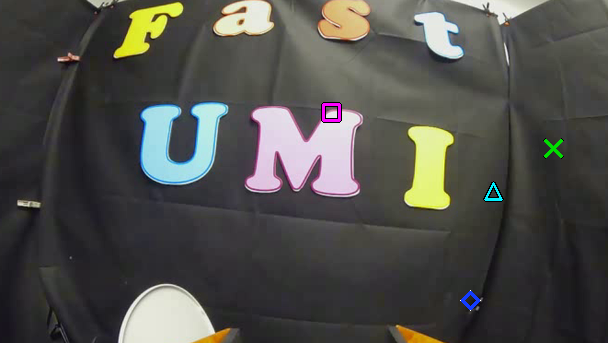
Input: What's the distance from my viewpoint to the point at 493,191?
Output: about 90.6 cm
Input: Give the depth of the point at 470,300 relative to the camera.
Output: about 86.7 cm
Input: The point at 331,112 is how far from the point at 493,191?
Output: about 64.1 cm
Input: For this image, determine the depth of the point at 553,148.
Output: about 72.6 cm
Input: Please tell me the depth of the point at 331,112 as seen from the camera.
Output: about 95.3 cm
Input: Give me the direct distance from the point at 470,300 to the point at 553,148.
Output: about 67.5 cm
